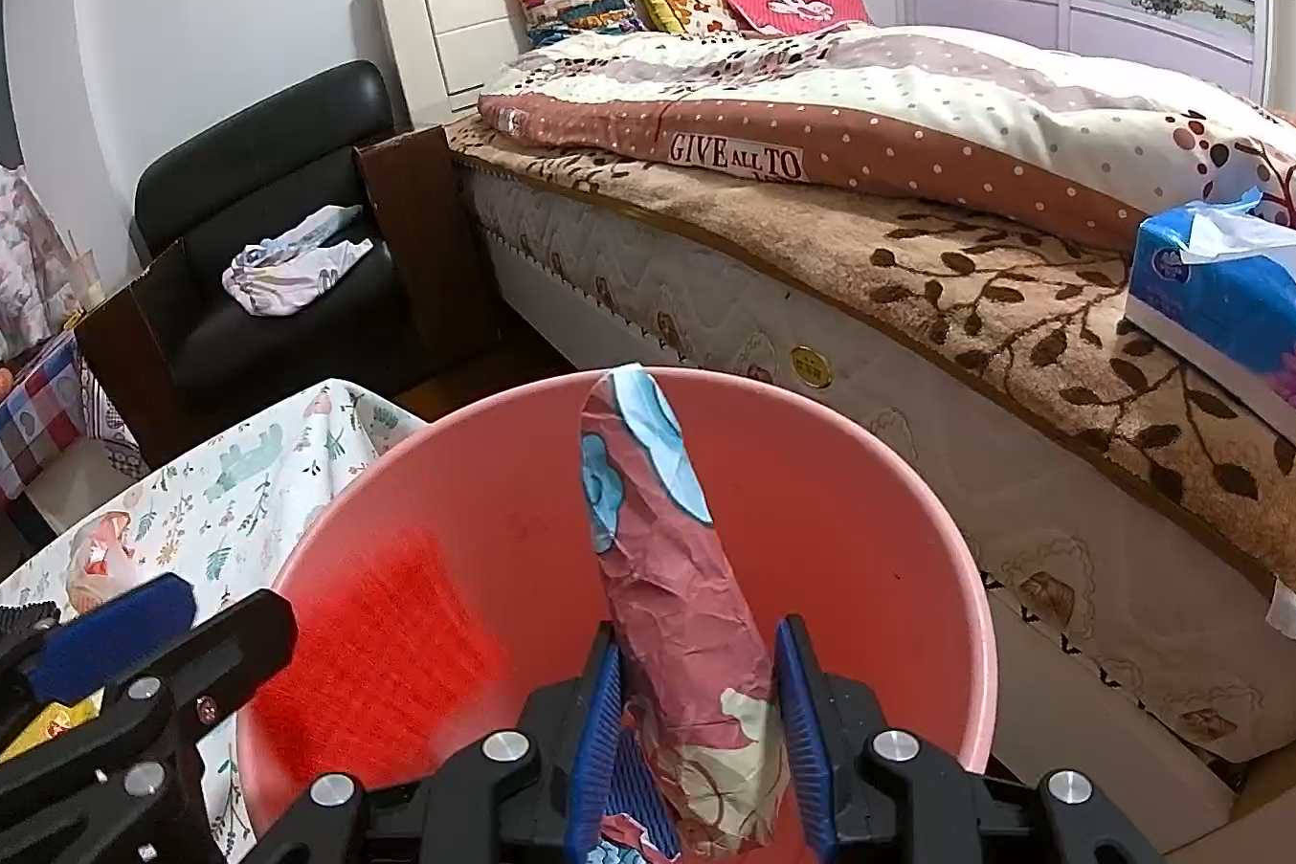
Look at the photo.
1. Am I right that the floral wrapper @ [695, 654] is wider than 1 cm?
Yes.
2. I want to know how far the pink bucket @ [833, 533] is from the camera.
20.6 cm.
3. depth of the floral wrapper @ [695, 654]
10.7 cm.
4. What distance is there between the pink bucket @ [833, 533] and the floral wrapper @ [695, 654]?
11.1 cm.
